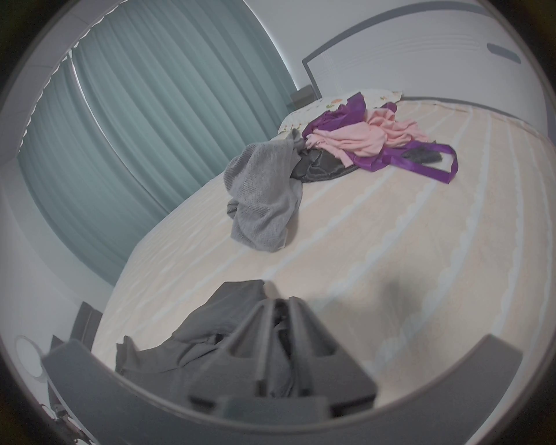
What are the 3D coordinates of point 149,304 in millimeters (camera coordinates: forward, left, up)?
(281, 329, -208)

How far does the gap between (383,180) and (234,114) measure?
4.464 feet

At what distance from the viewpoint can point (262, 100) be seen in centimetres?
113.9

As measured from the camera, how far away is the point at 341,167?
0.29 meters

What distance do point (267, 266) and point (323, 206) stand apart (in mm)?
134

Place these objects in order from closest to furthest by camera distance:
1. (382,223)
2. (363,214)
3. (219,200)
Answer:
1. (382,223)
2. (363,214)
3. (219,200)

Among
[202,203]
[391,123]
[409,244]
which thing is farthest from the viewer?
[202,203]

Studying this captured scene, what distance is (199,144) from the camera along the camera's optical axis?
3.701 feet

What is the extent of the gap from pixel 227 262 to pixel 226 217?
16.6 centimetres

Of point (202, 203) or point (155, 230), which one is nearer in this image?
point (202, 203)

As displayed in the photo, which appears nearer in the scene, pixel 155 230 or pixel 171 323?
pixel 171 323

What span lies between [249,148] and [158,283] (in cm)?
41.8

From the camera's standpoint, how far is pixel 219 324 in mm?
136

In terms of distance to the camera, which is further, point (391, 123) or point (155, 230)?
point (155, 230)

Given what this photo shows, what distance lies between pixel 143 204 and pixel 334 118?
1.68 meters

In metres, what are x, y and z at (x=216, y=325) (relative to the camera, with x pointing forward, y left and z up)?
(0.137, 0.067, -0.111)

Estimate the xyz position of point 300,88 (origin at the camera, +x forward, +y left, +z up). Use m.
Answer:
(1.070, -0.211, 1.215)

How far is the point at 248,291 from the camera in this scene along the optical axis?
0.533ft

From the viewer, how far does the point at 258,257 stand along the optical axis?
0.23m

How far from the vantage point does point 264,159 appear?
249mm

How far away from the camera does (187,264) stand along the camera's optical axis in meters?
0.32

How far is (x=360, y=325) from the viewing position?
107 mm

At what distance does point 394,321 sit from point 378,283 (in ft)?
0.13
